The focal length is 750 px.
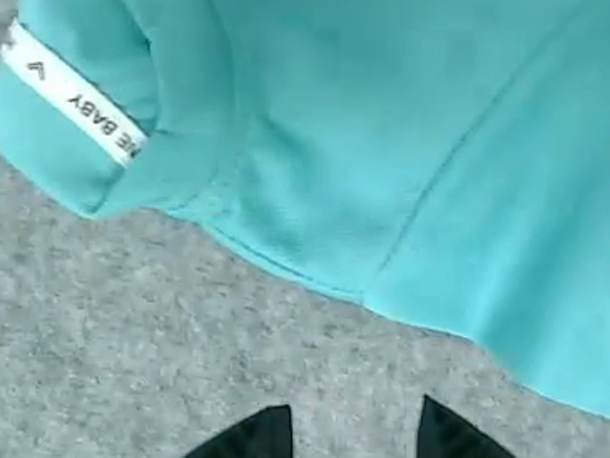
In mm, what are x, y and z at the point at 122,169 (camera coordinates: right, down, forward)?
(-46, -15, 195)

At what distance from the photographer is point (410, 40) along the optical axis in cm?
19.9

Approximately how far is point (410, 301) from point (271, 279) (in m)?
0.04

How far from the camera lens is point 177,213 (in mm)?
222

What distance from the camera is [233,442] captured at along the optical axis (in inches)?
4.72

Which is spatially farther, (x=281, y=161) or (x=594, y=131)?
(x=281, y=161)

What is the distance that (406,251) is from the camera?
21.3 centimetres

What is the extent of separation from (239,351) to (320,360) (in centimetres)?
2.6

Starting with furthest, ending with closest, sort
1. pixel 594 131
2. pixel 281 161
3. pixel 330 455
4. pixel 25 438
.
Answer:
1. pixel 25 438
2. pixel 330 455
3. pixel 281 161
4. pixel 594 131

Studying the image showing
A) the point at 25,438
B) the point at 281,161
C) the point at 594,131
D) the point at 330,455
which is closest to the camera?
the point at 594,131

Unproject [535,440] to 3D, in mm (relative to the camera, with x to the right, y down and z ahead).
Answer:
(69, 63, 217)

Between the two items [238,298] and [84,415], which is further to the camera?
[84,415]

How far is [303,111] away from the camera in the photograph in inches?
8.22

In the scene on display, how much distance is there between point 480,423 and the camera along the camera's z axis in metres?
0.22

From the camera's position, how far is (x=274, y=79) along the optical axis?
20.8 centimetres

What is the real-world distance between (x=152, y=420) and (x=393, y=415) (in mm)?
80

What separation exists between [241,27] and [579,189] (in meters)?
0.10

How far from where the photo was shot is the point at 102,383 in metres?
0.25

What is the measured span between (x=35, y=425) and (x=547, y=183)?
7.23 inches

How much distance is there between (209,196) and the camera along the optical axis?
218 millimetres

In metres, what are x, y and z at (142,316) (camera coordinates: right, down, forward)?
(-0.051, 0.028, 0.238)

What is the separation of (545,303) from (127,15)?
0.434ft

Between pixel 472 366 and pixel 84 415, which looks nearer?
pixel 472 366
